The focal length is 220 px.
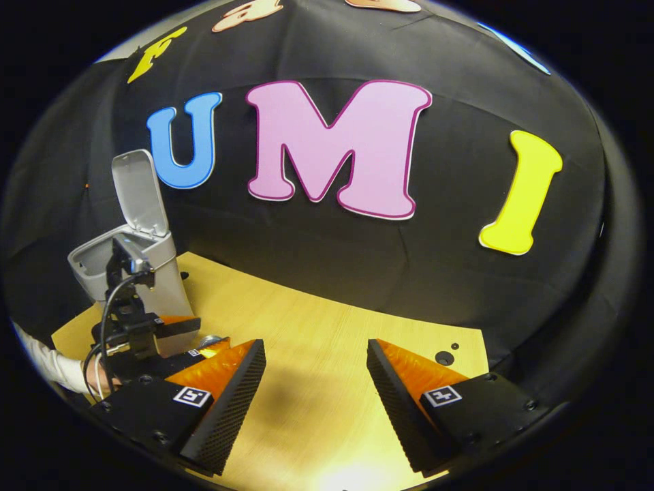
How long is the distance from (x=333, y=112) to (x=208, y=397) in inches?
18.73

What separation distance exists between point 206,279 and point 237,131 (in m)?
0.567

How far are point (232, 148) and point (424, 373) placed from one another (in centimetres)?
56.8

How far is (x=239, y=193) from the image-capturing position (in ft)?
1.680

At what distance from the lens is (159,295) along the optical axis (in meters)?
0.340

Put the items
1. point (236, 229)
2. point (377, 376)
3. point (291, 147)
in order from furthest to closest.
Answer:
point (236, 229)
point (291, 147)
point (377, 376)

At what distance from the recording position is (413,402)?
0.065 meters

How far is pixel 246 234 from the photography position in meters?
0.590

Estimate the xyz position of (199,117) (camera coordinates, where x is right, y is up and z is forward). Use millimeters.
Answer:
(-324, 386, 399)

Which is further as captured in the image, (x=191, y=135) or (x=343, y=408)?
(x=191, y=135)

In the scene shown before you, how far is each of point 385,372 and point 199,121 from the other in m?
0.653

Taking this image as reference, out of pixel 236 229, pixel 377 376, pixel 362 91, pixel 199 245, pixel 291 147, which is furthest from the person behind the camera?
pixel 199 245

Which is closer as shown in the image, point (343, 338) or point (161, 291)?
point (161, 291)

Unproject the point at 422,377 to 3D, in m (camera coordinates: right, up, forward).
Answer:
(0.051, -0.077, 0.085)

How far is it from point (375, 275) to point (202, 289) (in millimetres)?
557

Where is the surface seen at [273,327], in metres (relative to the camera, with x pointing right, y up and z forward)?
(-0.143, -0.253, 0.537)

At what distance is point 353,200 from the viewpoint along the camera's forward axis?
0.445m

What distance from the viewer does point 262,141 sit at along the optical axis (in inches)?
16.43

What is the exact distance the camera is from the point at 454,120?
29.3cm

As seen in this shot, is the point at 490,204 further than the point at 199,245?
No

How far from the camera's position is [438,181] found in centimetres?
37.1

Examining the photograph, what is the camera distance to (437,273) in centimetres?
48.1

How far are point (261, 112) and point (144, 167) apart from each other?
0.279 metres
